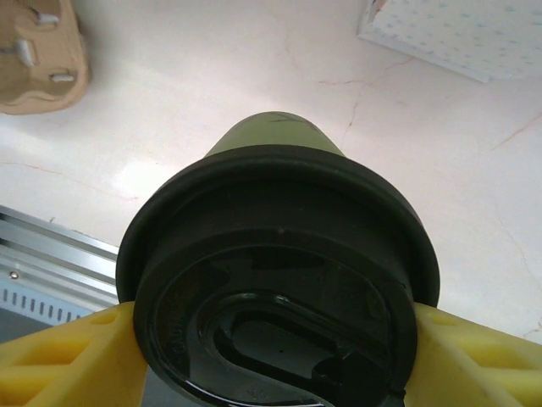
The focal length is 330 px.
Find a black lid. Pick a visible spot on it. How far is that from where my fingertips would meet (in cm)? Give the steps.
Where the fingertips would meet: pixel (274, 322), depth ≈ 9.4 cm
Black lid: pixel (275, 266), depth ≈ 6.9 cm
Forward = object depth - fingertip depth = 6.9 - 9.4 = -2.5 cm
Right of the fingertips ≈ 0.0 cm
Down from the fingertips ≈ -2.1 cm
Total distance = sqrt(forward^2 + right^2 + down^2) = sqrt((-2.5)^2 + 0.0^2 + (-2.1)^2) = 3.3 cm
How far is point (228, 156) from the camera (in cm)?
7.4
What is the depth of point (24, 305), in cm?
38.0
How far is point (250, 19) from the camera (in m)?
0.27
